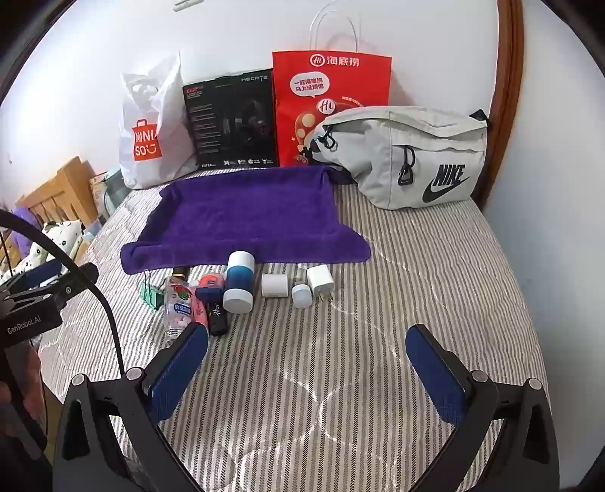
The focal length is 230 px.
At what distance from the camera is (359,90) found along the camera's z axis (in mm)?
356

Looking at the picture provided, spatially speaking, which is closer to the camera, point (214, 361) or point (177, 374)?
point (177, 374)

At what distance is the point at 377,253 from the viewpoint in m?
0.335

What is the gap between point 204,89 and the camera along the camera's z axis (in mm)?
369

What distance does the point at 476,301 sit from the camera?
270mm

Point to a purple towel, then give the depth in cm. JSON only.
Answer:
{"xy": [246, 219], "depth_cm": 38.6}

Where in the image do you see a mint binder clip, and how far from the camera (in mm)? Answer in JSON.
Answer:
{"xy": [149, 294], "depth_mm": 271}

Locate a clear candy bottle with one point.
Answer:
(179, 306)

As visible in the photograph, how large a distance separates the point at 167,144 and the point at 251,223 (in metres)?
0.311

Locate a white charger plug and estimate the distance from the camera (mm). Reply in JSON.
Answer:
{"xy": [321, 279], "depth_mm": 277}

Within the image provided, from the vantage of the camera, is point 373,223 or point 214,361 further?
point 373,223

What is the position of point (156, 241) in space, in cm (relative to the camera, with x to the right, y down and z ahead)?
(-26.7, -2.8, 35.0)

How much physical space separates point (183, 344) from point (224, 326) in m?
0.181

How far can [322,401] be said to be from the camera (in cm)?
20.3

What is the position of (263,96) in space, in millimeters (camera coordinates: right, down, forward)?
(-90, -331, 389)

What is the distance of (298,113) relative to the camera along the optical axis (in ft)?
1.313

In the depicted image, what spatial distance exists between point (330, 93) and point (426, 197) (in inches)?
10.48

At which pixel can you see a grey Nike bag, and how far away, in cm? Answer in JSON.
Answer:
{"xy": [411, 159], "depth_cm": 32.7}

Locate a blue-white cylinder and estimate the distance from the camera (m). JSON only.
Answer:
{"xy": [237, 282], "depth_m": 0.266}

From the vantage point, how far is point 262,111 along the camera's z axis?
1.358 feet

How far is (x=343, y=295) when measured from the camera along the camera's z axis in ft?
0.946

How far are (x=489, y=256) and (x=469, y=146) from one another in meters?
0.225
